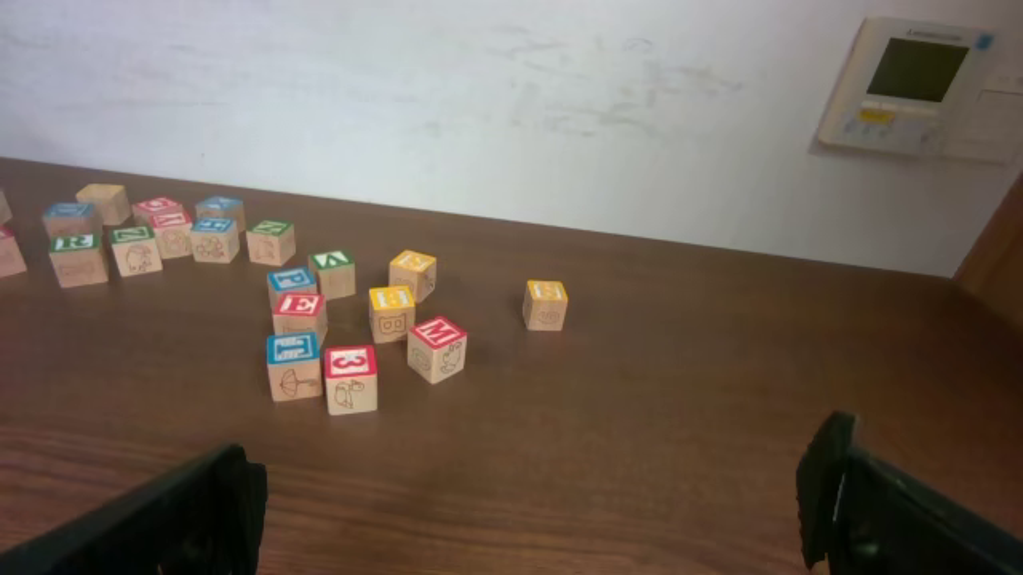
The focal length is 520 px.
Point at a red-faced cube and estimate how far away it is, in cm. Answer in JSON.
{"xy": [349, 361], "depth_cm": 32.5}
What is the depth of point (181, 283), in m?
0.428
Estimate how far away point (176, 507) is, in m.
0.070
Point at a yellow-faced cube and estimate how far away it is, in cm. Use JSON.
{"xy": [413, 265], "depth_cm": 43.9}
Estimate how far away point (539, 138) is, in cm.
57.4
